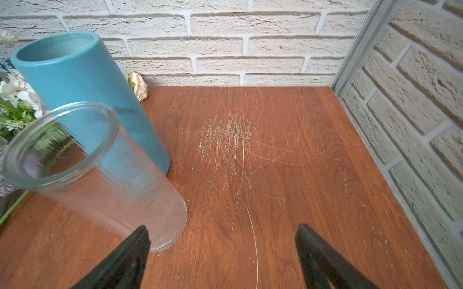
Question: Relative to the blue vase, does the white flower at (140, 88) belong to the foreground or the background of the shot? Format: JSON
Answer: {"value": "the background"}

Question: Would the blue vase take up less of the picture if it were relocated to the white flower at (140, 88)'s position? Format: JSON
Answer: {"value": "yes"}

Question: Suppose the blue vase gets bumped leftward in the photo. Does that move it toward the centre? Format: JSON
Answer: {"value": "no"}

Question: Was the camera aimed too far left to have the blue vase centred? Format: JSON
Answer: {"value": "no"}

